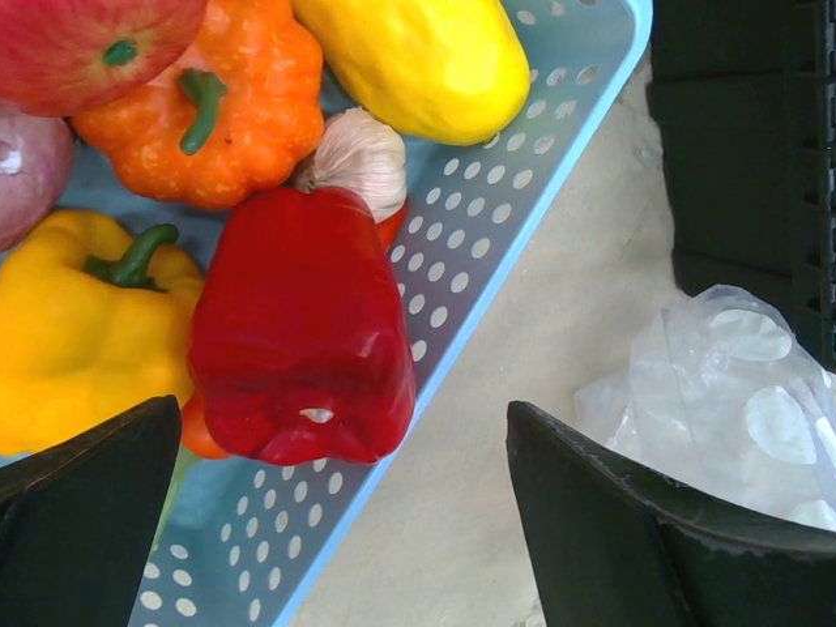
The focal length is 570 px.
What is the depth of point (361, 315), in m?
0.16
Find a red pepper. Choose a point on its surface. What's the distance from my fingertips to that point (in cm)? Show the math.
Where the fingertips would meet: at (341, 409), depth ≈ 14.8 cm
Red pepper: at (298, 352), depth ≈ 15.4 cm
Forward = object depth − fingertip depth = 15.4 − 14.8 = 0.6 cm
Right of the fingertips ≈ -1.2 cm
Down from the fingertips ≈ -1.5 cm
Distance = √(forward² + right² + down²) = √(0.6² + (-1.2)² + (-1.5)²) = 2.0 cm
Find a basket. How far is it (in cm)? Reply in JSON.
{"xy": [263, 516], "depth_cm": 23.6}
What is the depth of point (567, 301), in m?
0.33
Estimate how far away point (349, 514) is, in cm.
20.3
